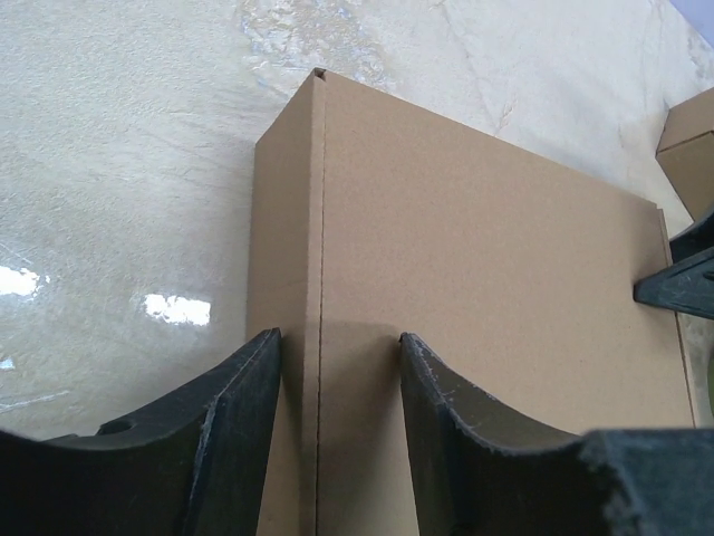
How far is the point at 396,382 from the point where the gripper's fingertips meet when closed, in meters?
0.024

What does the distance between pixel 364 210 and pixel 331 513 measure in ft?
0.321

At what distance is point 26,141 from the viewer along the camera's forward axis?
154mm

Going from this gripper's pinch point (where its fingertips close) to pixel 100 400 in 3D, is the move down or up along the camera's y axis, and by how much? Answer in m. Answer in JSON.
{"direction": "down", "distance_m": 0.021}

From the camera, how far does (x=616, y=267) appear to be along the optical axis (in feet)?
0.806

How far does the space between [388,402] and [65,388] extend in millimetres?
110

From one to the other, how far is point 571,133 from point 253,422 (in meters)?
0.358

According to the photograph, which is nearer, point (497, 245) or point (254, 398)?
point (254, 398)

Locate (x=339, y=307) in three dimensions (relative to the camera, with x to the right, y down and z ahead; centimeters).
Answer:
(-0.8, 1.2, 14.3)

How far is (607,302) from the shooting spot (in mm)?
233

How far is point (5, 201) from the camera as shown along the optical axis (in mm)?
147

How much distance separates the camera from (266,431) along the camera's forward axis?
0.124m

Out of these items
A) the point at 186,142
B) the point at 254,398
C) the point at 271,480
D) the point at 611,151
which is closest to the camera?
the point at 254,398

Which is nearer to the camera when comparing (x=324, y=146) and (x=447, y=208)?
(x=324, y=146)

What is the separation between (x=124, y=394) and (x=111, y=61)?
0.432 feet

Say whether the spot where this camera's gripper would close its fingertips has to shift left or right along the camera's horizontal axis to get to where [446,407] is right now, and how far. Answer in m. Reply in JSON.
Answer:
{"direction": "right", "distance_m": 0.024}

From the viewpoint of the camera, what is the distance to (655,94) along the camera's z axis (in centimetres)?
47.7

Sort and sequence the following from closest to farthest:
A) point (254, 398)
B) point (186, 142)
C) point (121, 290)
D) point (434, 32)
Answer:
point (254, 398) → point (121, 290) → point (186, 142) → point (434, 32)

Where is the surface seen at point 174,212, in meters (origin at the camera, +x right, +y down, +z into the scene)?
(-0.078, -0.024, 0.177)

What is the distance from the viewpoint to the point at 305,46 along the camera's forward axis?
0.748 ft

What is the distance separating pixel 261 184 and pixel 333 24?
0.118 metres

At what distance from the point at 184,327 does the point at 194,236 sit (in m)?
0.038

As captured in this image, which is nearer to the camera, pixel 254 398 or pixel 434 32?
pixel 254 398

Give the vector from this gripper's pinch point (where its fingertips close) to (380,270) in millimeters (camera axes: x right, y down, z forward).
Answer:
(14, -25, 7)

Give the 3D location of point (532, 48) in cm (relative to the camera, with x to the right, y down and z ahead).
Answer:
(13.8, -18.3, 35.3)

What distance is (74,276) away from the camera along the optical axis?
15.4cm

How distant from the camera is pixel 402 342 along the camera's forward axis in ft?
0.475
